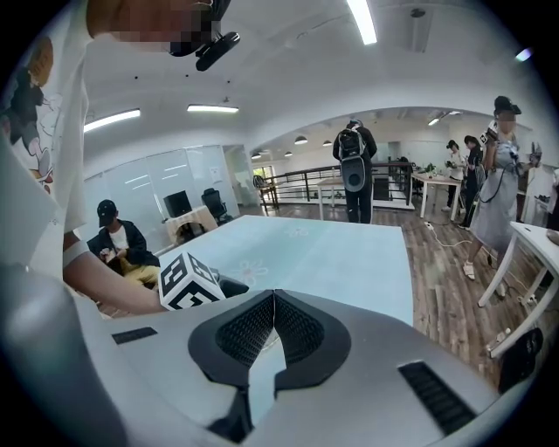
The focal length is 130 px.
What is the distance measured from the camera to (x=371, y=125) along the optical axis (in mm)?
3055

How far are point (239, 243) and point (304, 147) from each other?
4.83m

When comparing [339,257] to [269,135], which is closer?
[339,257]

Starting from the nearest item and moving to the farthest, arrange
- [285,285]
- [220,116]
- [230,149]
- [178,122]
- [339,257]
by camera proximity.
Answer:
[285,285], [339,257], [178,122], [220,116], [230,149]

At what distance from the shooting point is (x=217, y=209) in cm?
308.0

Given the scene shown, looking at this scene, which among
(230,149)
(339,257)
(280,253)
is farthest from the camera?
(230,149)

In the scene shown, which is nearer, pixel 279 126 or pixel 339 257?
pixel 339 257

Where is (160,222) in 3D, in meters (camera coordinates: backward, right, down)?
(-2.346, -2.666, 0.027)

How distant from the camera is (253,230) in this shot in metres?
0.81

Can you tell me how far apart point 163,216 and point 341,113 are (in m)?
4.41

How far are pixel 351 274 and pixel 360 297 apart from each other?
0.274 feet

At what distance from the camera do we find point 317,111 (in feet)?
7.71

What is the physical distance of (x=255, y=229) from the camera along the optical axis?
83.7 cm

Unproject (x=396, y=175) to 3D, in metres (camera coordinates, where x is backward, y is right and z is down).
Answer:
(-2.645, 2.999, -1.187)

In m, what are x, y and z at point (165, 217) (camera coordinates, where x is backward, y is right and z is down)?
(-2.423, -2.574, -0.071)

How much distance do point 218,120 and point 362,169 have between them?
12.069 ft

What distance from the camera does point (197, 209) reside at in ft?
8.00

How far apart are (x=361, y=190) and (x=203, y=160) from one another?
3470 millimetres

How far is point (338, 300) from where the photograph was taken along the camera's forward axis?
0.928 ft

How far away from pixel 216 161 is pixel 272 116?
1.91 metres

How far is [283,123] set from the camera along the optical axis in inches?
113.60

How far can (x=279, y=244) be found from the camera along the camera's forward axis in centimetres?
60.5
